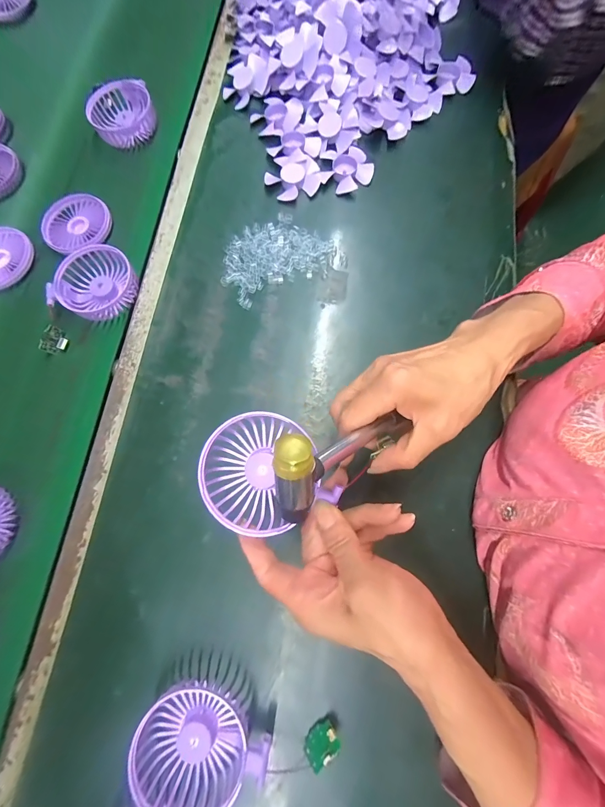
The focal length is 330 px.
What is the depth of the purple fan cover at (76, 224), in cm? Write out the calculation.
Edges: (41, 235), (110, 211)
Real size ~ 9.5 cm
Apparent size = sqrt((110 - 41)**2 + (235 - 211)**2) = 73 px
Depth = focal length * real size / apparent size = 330 * 9.5 / 73 = 42.9 cm
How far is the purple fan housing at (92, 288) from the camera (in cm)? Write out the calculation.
Edges: (46, 286), (138, 286)
Real size ~ 11.1 cm
Apparent size = 138 - 46 = 92 px
Depth = focal length * real size / apparent size = 330 * 11.1 / 92 = 39.8 cm
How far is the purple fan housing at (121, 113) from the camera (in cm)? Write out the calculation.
Edges: (85, 113), (156, 114)
Real size ~ 10.1 cm
Apparent size = sqrt((156 - 85)**2 + (114 - 113)**2) = 71 px
Depth = focal length * real size / apparent size = 330 * 10.1 / 71 = 46.9 cm
